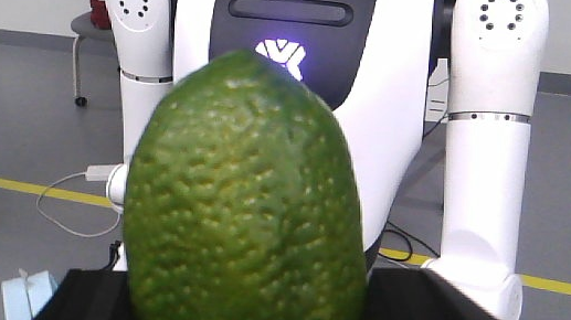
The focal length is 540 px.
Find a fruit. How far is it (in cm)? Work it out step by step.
Pixel: (243, 243)
Opposite edges: (128, 257), (360, 229)
Size in pixels = sqrt((360 - 128)^2 + (257 - 229)^2) = 234 px
True size: about 4.8 cm
Distance from the camera = focal length * true size / size in pixels = 540 * 4.8 / 234 = 11.1 cm
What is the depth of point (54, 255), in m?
2.02
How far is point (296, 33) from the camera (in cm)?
57.7
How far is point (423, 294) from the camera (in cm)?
10.5
